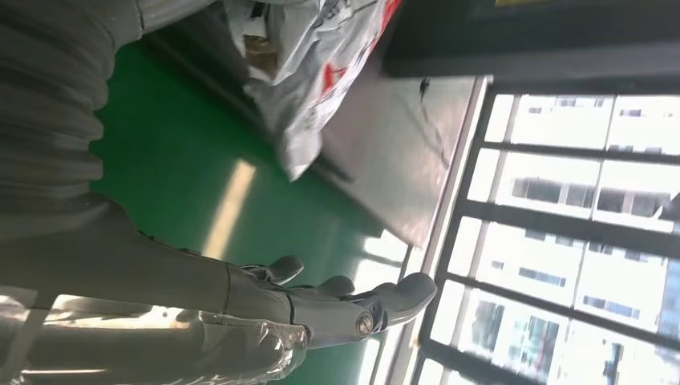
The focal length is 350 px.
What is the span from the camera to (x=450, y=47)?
0.38 m

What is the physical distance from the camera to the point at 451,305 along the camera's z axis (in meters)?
2.81

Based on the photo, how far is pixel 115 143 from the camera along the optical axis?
274 mm

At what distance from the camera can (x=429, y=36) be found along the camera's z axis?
40.0 centimetres

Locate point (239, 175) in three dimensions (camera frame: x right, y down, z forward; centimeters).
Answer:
(-10.9, -2.4, 37.7)

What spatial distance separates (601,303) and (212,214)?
9.323ft

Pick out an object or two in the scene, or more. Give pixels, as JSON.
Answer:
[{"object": "package", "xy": [321, 71]}]

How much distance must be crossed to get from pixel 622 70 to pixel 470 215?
2.84 m

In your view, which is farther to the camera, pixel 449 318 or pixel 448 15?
pixel 449 318

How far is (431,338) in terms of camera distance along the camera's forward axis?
2790 mm

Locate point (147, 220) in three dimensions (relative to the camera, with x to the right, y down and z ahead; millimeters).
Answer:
(-171, 22, 307)

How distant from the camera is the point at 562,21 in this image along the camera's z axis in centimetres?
33.2

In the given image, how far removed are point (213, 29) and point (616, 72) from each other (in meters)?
0.36

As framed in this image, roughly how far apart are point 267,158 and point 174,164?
11.2 centimetres

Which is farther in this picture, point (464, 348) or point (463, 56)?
point (464, 348)

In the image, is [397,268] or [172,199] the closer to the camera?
[172,199]

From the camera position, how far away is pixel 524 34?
34.8 cm

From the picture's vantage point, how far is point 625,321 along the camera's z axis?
7.320 feet
